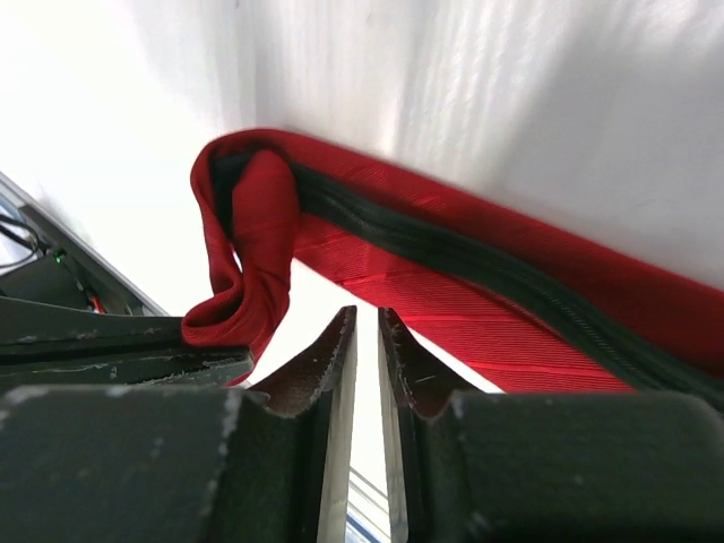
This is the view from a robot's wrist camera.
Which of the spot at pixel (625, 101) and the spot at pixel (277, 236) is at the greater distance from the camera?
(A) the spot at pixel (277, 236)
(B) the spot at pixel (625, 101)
A

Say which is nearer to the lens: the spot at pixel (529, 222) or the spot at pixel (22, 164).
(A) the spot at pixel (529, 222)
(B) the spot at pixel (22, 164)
A

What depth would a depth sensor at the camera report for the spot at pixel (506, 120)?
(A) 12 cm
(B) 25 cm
A

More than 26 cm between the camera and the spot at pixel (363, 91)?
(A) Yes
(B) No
B

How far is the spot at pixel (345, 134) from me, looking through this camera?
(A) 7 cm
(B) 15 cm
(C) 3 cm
B

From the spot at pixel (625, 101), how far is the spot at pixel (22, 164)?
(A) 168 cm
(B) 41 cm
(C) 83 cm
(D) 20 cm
B

